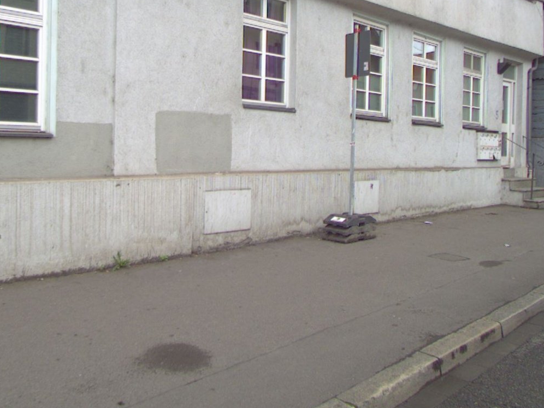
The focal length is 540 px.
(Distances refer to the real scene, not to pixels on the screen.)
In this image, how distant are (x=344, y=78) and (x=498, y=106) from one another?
5.84m

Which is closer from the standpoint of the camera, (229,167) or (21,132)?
(21,132)

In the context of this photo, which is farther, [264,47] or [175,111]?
[264,47]

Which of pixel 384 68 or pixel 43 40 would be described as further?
pixel 384 68

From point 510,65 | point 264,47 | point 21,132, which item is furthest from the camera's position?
point 510,65

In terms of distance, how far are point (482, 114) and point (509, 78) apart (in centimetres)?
192

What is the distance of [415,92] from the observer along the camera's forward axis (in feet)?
35.4

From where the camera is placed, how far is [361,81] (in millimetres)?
9431

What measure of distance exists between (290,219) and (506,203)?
24.0 ft

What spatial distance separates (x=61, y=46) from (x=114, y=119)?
37.4 inches

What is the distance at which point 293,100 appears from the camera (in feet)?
26.4

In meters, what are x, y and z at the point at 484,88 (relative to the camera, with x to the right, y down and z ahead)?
(4.76, -2.55, 12.84)

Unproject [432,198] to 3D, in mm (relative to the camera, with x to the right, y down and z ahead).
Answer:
(3059, -135, 11027)

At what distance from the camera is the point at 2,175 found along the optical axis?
4.98m

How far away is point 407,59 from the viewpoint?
1022 cm

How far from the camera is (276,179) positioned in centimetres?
766

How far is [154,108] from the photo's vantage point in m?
6.18

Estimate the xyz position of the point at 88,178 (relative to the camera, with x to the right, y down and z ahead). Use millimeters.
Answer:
(-1914, -245, 5469)

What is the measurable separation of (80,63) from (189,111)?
151 centimetres

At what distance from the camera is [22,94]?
5114mm

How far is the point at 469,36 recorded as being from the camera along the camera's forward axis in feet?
39.0

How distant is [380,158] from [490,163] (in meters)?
4.29

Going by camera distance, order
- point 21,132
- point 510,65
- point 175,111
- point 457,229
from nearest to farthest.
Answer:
1. point 21,132
2. point 175,111
3. point 457,229
4. point 510,65
